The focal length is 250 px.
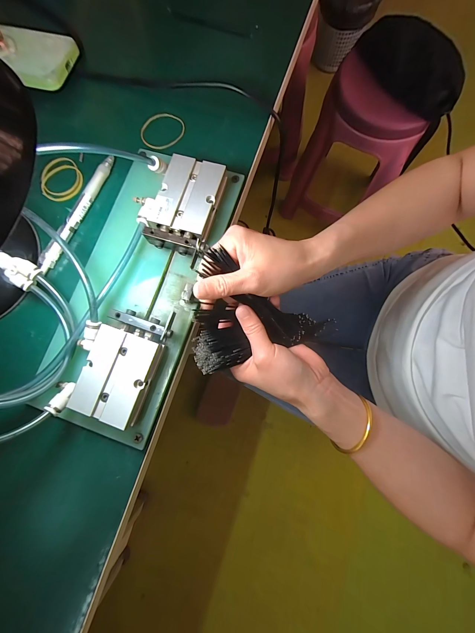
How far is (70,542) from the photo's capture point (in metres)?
0.396

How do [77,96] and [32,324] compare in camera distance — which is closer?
[32,324]

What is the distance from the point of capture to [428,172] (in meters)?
0.254

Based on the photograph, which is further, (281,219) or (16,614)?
(281,219)

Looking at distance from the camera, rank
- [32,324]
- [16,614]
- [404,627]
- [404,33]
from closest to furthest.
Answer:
[32,324]
[16,614]
[404,33]
[404,627]

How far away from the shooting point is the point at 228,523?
88.7cm

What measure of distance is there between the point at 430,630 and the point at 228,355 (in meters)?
1.337

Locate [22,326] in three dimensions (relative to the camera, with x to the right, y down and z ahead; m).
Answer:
(-0.215, 0.010, 0.254)

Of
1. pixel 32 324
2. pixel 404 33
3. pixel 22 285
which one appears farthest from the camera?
pixel 404 33

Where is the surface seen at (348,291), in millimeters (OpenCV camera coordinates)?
(197, -44, 450)

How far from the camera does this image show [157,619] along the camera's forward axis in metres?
0.886

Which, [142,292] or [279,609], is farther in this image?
[279,609]

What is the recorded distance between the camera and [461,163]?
0.814 feet

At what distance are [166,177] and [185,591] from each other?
1389 mm

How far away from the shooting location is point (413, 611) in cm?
86.8

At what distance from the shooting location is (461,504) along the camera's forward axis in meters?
0.225

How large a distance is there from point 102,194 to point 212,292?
18.2 cm

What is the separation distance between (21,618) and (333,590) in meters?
1.032

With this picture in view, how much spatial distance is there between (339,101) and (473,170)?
1.925 ft

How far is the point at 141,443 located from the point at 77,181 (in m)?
0.285

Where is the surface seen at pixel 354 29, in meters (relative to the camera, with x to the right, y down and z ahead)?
(0.476, -1.168, 1.030)

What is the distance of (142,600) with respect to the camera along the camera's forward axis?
903 millimetres

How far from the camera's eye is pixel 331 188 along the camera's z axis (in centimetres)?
114.9
